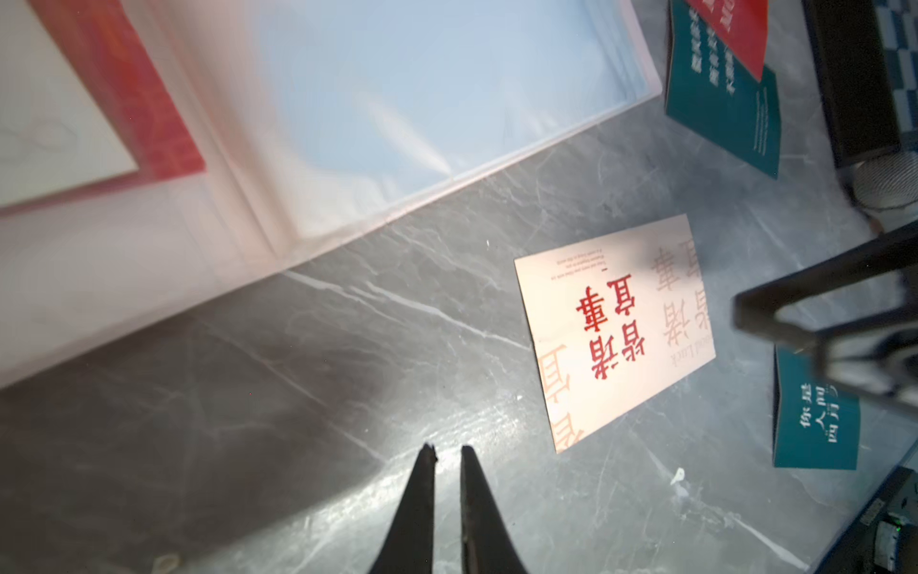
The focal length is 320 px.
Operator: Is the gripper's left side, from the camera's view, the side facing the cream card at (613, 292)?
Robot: no
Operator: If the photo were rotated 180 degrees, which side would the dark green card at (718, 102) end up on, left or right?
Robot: left
